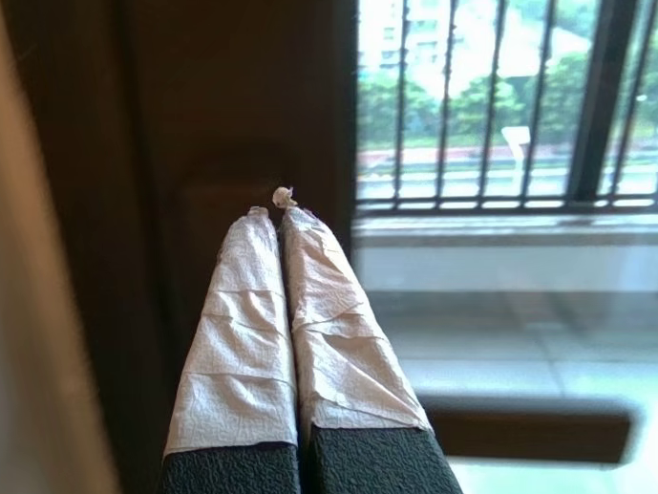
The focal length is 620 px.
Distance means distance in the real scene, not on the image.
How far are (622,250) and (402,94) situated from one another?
0.736 meters

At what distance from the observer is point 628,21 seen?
1.749 metres

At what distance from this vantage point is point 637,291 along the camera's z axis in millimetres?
1910

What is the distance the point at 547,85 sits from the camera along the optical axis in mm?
1840

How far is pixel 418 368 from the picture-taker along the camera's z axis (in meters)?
1.740

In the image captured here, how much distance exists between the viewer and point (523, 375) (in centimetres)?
172.5

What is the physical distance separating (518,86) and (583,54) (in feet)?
0.562

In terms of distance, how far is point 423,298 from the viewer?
6.352 ft

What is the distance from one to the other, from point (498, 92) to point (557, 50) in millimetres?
173

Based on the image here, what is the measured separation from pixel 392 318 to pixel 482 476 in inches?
21.93

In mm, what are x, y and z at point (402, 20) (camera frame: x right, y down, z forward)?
(189, -610, 1746)

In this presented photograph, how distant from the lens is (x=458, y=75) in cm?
182.2

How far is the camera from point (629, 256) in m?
1.845

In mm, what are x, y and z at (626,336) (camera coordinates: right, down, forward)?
(798, 248, 1844)

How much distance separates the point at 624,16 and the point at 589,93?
0.668 ft

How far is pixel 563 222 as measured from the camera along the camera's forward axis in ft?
6.085

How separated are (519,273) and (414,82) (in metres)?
0.621

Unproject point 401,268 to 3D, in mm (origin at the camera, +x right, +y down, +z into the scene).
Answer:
(203, 66, 1885)
